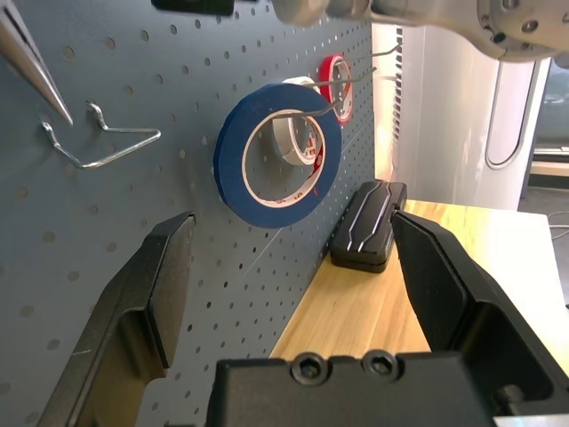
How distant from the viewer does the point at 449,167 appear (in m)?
0.878

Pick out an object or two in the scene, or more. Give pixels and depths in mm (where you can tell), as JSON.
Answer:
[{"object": "black case", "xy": [367, 227], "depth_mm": 483}, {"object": "blue tape roll", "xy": [277, 157]}]

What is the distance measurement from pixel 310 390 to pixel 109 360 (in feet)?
0.135

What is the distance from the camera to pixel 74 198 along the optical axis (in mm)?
165

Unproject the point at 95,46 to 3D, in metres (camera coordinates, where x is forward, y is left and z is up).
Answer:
(0.165, 0.089, 0.080)

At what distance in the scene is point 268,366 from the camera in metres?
0.065

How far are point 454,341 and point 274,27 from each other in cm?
28.9

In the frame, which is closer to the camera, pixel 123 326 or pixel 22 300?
pixel 123 326

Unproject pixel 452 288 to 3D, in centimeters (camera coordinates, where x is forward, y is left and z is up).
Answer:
(9.1, -4.3, -1.9)

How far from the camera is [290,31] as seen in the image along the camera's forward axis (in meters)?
0.324

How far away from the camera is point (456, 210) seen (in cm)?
55.6

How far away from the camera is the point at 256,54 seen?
281 mm

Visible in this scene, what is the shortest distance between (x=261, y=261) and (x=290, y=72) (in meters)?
0.181

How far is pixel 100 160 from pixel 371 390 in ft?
0.545

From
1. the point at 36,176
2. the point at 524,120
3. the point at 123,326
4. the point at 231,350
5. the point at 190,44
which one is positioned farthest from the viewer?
the point at 524,120

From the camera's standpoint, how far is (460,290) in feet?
0.286

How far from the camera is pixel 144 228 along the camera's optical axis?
0.204m

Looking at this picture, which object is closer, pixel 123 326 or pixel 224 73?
pixel 123 326
